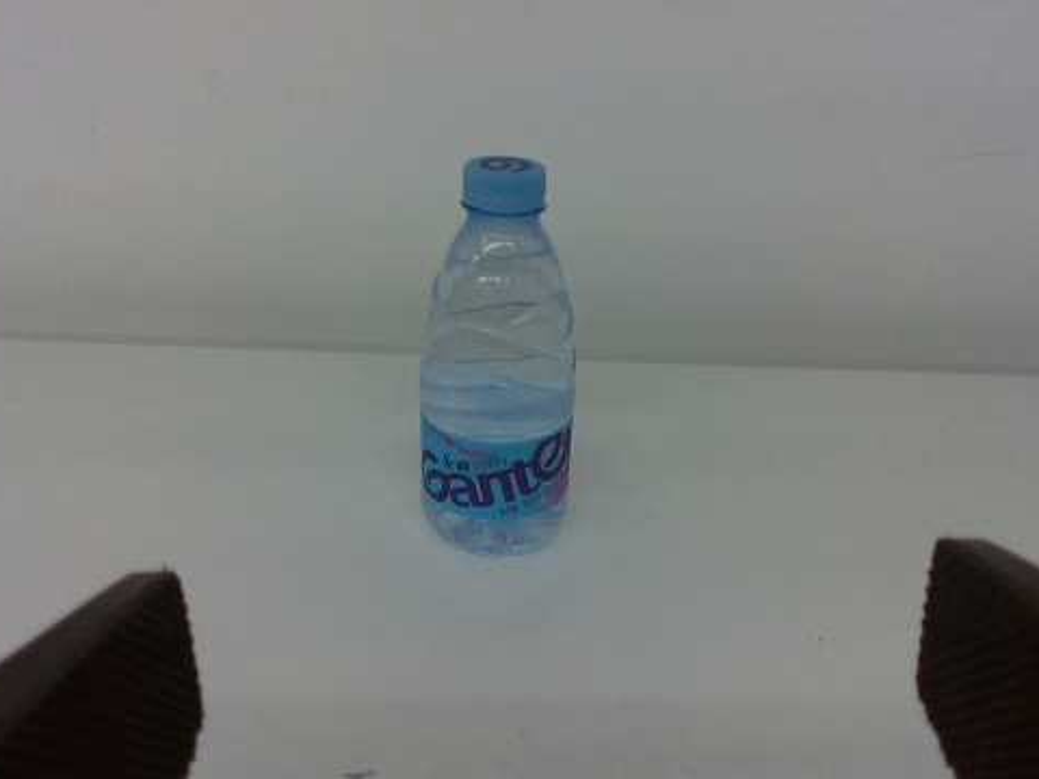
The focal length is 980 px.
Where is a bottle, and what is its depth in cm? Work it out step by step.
Position in the image: (498, 358)
Edge pixels: (498, 156), (498, 555)
Apparent span = 555 - 156 = 399 px
Actual span ≈ 16.8 cm
Depth = focal length * actual span / apparent span = 980 * 16.8 / 399 = 41.3 cm
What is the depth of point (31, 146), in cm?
59.8
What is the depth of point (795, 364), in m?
0.687
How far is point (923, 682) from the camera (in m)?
0.120
